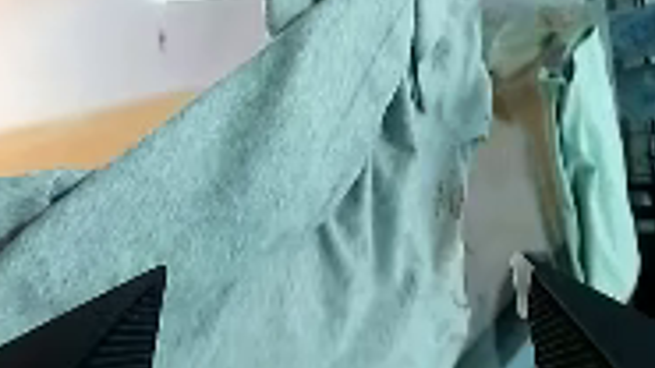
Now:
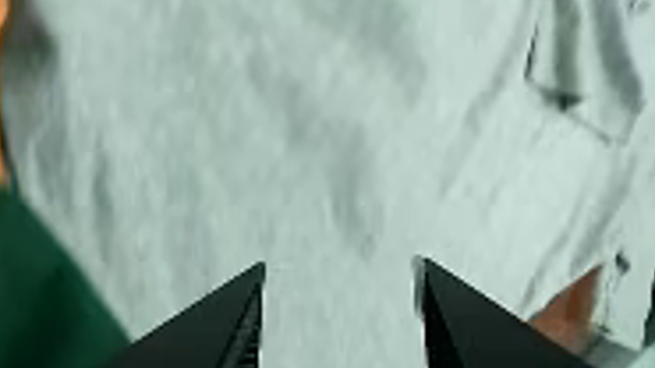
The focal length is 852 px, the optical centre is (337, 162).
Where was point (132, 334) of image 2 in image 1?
out of view
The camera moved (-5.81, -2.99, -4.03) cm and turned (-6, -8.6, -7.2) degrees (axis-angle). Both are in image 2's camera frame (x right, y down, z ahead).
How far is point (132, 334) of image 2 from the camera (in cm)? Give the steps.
Match in image 1: out of view, so can't triangulate
Estimated depth ≈ 32.4 cm
